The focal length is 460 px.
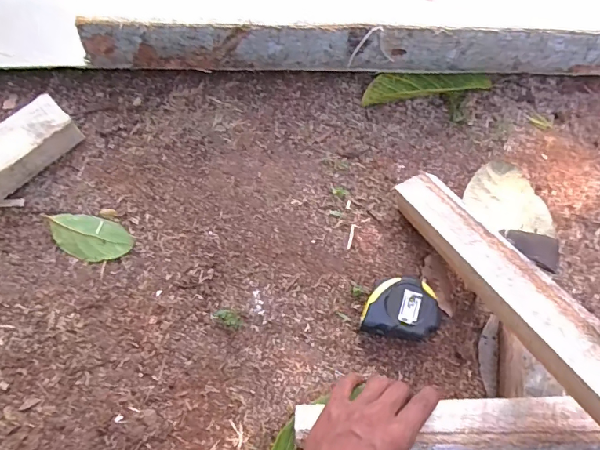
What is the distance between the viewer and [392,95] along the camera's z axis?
61.8 cm

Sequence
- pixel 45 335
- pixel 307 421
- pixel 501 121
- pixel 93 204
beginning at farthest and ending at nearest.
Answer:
pixel 501 121 → pixel 93 204 → pixel 45 335 → pixel 307 421

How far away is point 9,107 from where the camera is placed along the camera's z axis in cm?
58.6

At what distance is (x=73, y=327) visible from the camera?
498mm

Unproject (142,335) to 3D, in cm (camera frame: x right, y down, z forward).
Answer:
(-17.2, 12.0, 50.2)

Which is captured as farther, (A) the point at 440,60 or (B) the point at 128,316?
(A) the point at 440,60

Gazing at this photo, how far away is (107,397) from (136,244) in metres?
0.164

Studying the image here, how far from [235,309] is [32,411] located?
0.735 ft

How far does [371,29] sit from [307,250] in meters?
0.277

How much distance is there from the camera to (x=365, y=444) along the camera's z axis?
1.284 feet

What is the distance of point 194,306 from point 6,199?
0.259 metres

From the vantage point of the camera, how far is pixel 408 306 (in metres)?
0.484

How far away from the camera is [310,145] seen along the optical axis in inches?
23.31

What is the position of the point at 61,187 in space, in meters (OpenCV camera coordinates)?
(-0.288, -0.045, 0.556)

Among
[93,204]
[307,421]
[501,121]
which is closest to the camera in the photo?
[307,421]

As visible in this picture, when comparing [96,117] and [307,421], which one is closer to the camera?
[307,421]

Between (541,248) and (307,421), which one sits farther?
(541,248)

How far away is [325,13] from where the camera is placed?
0.623 m

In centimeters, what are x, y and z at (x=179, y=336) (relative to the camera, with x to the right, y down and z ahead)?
(-13.2, 12.2, 50.4)

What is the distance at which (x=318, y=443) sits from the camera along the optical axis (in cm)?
41.0

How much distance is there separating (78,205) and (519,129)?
1.858ft

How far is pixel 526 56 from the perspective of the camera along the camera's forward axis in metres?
0.591

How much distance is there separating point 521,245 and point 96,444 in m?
0.498
